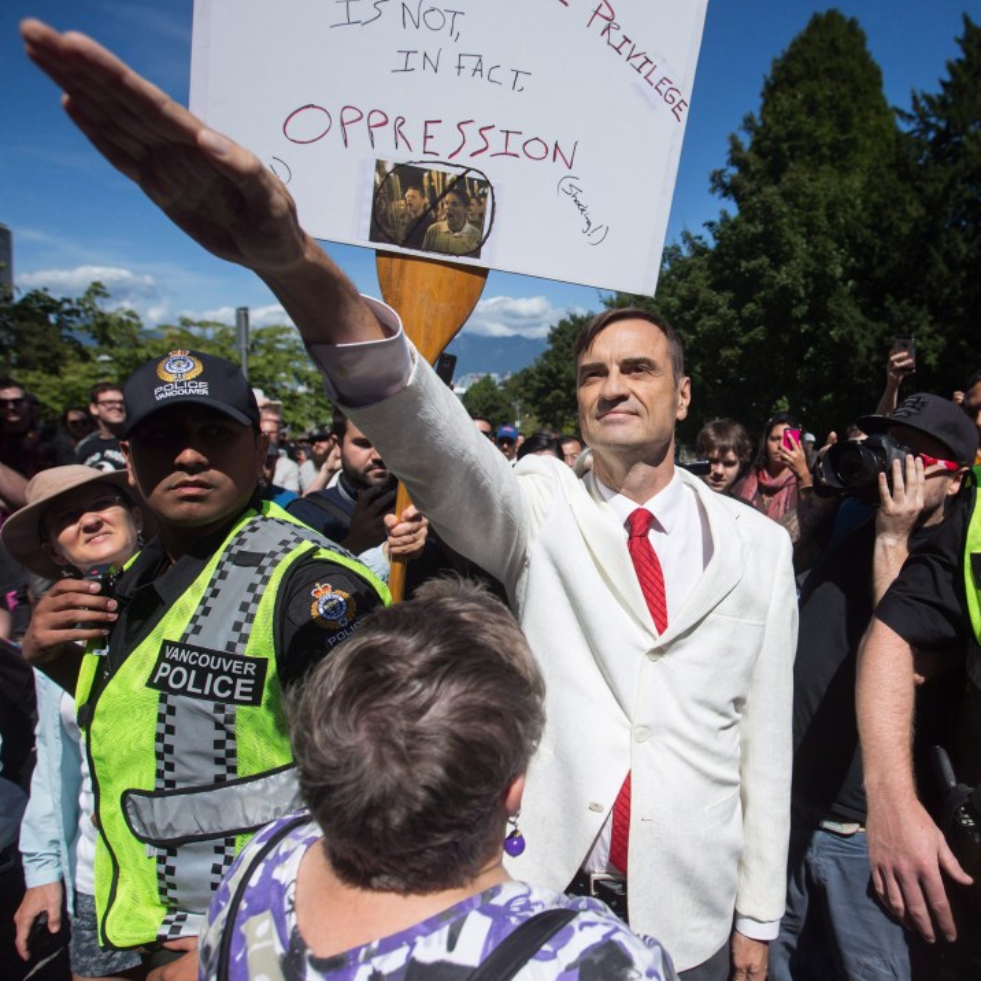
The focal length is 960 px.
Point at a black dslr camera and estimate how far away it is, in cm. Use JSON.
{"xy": [862, 465], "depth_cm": 163.5}
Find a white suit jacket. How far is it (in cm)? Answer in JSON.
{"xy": [626, 674], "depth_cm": 133.1}
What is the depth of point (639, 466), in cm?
148.8
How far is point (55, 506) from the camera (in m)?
1.448
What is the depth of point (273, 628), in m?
1.201
